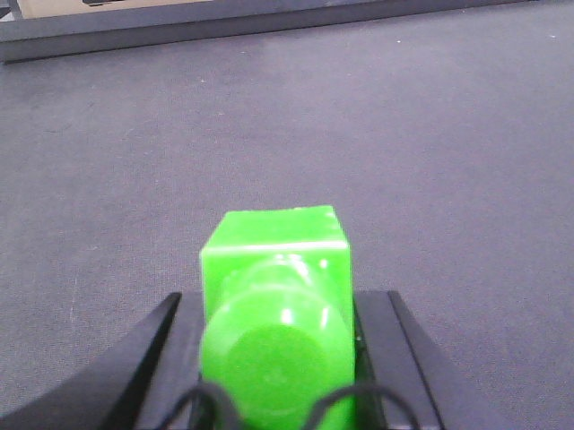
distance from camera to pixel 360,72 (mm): 822
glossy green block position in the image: 273,246
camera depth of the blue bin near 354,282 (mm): blue bin not visible
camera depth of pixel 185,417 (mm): 82
